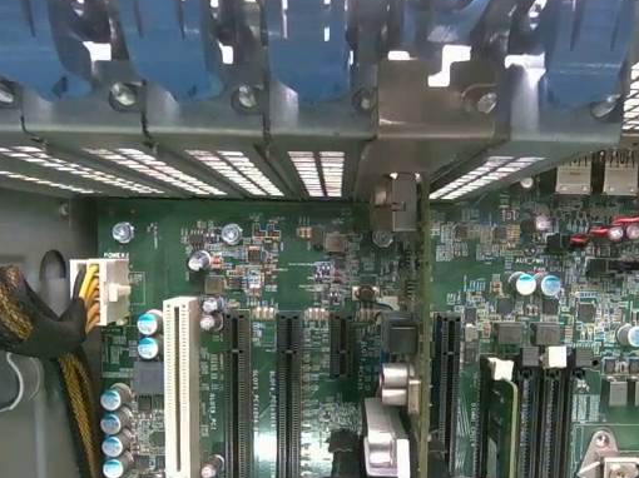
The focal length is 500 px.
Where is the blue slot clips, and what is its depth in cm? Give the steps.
Position in the image: (310, 39)
Opposite edges: (268, 44), (344, 38)
Size in pixels = sqrt((344 - 268)^2 + (44 - 38)^2) = 76 px
Actual size ≈ 1.1 cm
Distance = focal length * actual size / size in pixels = 500 * 1.1 / 76 = 7.2 cm
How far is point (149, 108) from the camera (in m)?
0.082
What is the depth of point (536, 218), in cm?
18.2
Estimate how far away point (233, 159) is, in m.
0.107
